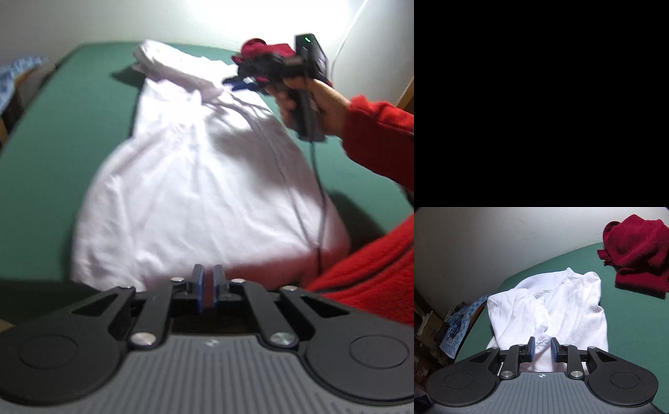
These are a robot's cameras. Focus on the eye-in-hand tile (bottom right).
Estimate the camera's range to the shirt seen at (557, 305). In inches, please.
8.9in
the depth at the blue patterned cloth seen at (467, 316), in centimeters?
55.7cm
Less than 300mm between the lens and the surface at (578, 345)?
Yes
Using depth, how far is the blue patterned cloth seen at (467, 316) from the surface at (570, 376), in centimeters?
65.9cm
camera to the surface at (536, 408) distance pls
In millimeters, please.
36mm
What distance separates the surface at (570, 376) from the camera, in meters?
0.057m
